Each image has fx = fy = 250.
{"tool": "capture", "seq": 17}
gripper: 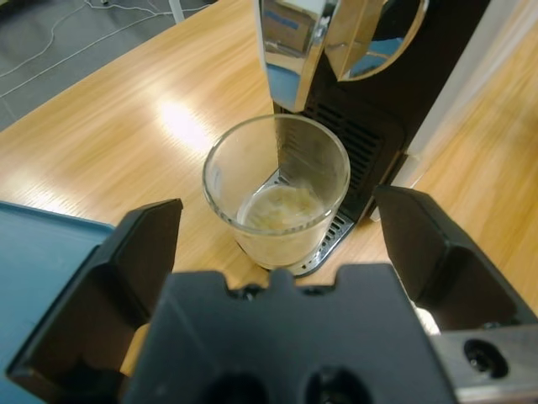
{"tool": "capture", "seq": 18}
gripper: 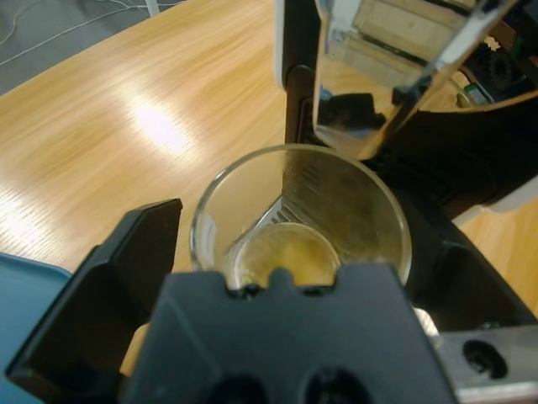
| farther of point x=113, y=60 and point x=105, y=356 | Point x=113, y=60. |
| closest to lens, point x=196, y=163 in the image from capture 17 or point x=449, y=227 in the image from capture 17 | Point x=449, y=227 in the image from capture 17. |
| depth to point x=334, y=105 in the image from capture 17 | 0.121 metres. |
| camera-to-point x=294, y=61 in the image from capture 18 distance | 0.089 metres. |
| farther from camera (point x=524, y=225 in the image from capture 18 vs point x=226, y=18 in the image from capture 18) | Point x=226, y=18 in the image from capture 18. |
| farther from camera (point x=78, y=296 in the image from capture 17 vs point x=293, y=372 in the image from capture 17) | Point x=78, y=296 in the image from capture 17. |
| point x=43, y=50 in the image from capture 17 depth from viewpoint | 1.729 metres. |
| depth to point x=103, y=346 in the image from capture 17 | 0.070 metres. |
